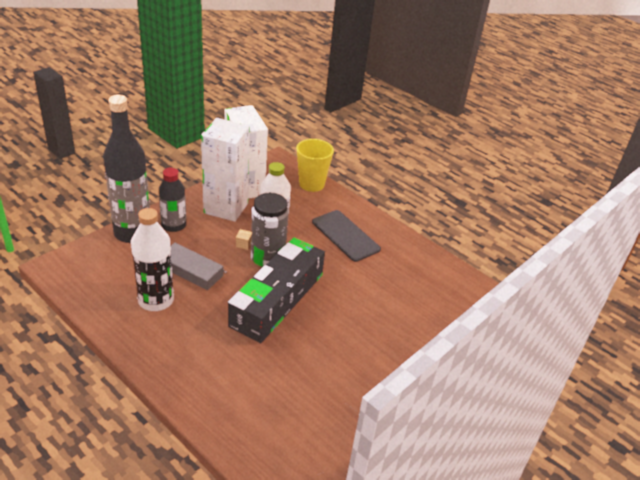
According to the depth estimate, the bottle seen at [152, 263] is 1.2 meters from the camera.
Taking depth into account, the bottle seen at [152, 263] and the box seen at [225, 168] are 0.3 meters apart.
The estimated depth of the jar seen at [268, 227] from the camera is 1.3 meters.
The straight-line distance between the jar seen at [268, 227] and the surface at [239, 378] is 0.3 meters.
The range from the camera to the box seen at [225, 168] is 1.4 meters.
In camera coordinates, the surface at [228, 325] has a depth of 1.2 meters.
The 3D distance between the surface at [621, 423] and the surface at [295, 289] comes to 1.5 meters.
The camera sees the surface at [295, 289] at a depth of 1.3 meters.
